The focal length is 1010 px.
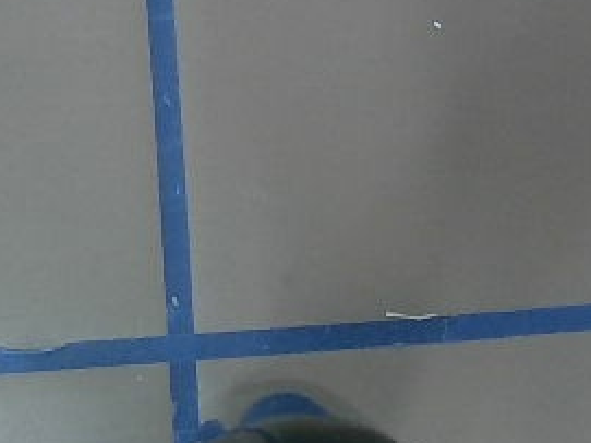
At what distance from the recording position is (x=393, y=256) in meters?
0.380

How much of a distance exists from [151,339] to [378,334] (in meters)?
0.084

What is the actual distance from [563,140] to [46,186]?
0.638 ft

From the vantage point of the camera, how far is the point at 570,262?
1.271 ft

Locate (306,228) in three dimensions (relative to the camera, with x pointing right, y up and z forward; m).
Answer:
(0.004, -0.003, 0.377)

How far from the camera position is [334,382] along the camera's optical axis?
14.72 inches

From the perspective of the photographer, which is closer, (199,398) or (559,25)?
(199,398)

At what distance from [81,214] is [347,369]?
0.114 meters

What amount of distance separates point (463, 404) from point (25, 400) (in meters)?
0.163

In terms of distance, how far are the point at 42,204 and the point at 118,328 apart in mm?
53

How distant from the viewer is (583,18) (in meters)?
0.395

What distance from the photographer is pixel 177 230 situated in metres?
0.371

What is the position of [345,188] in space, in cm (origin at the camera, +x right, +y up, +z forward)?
(1.9, 1.2, 38.0)

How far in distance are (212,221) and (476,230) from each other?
99mm

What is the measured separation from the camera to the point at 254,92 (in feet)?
1.242

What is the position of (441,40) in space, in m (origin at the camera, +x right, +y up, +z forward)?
(0.055, 0.068, 0.388)

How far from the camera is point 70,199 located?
0.368 m

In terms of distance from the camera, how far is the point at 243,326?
0.372 m

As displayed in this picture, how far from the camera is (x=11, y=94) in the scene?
368 mm
